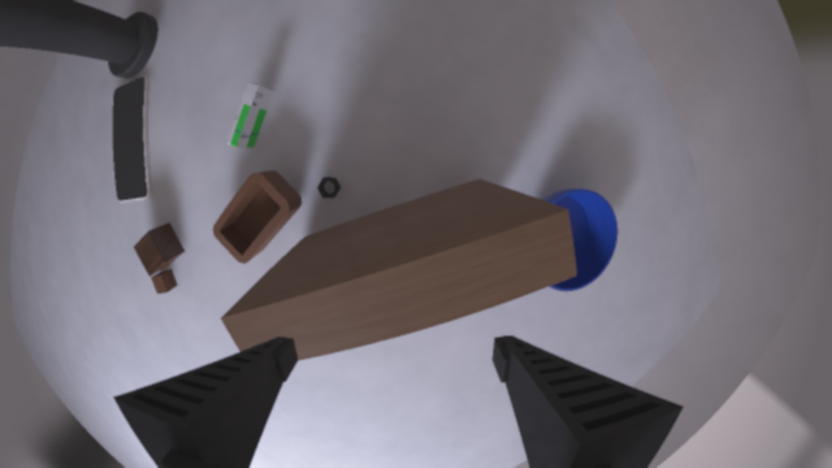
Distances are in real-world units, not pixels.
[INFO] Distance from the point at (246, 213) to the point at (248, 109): 10.7 cm
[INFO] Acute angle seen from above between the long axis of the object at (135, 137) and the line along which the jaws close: 89 deg
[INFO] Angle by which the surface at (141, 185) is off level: 2 deg
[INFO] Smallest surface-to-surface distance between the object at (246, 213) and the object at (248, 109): 2.9 cm
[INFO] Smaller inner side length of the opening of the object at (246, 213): 3.5 cm
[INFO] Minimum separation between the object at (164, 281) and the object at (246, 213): 12.2 cm
